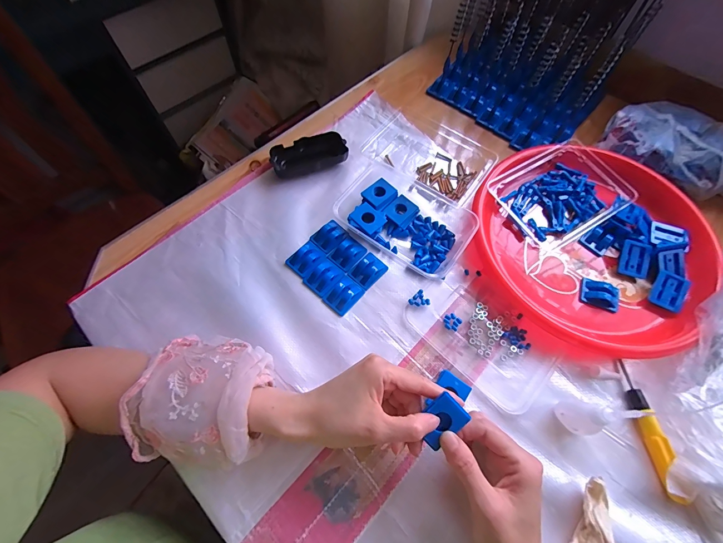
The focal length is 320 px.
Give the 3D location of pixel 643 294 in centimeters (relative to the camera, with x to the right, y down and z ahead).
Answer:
(35.4, 2.9, 40.8)

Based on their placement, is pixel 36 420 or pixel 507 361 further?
pixel 507 361

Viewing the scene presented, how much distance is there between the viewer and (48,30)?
2.431 ft

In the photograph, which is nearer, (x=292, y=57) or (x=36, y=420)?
(x=36, y=420)

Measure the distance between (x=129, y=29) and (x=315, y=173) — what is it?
2.482 feet

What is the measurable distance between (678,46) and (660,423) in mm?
601

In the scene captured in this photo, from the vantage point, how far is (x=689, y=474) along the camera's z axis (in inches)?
11.91

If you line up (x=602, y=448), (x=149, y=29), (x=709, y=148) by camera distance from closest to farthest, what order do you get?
(x=602, y=448) → (x=709, y=148) → (x=149, y=29)

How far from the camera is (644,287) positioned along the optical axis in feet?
1.34

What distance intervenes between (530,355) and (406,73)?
0.52 metres

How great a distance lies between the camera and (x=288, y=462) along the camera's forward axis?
32.3 centimetres

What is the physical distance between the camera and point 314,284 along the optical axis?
1.314ft

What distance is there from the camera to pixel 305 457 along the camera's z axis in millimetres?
326

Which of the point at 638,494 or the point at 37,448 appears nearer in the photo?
the point at 37,448

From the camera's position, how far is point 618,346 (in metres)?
0.36

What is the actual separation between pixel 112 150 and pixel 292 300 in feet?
2.87

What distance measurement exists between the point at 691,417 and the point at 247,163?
1.957ft

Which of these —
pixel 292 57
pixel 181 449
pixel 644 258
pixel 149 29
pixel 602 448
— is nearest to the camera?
pixel 181 449

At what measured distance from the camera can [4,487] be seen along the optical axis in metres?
0.22

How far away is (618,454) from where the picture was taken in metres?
0.33

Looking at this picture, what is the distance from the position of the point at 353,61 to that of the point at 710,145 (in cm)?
73.9

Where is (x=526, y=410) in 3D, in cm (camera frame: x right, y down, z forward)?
(17.7, 14.9, 34.9)

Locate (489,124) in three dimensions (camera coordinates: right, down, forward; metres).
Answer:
(0.214, -0.246, 0.544)
